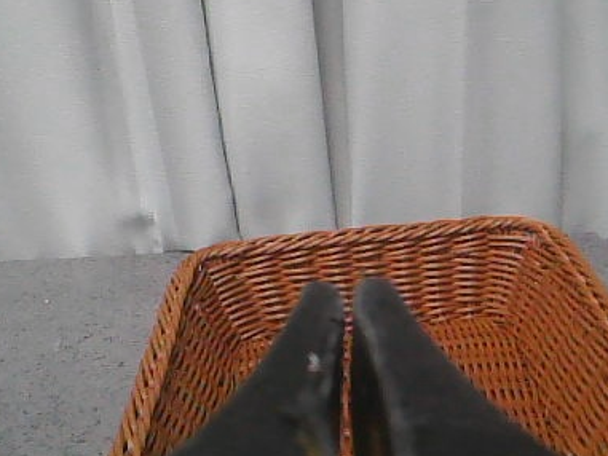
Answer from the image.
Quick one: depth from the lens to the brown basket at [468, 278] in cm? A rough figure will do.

51 centimetres

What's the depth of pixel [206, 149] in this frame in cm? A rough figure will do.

62 centimetres

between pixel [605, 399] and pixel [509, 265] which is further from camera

pixel [509, 265]

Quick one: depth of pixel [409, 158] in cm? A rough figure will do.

61 centimetres

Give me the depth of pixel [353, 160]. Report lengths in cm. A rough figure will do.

62 centimetres

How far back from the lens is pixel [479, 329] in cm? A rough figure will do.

50 centimetres

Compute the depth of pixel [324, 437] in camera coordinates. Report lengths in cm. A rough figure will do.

7 centimetres

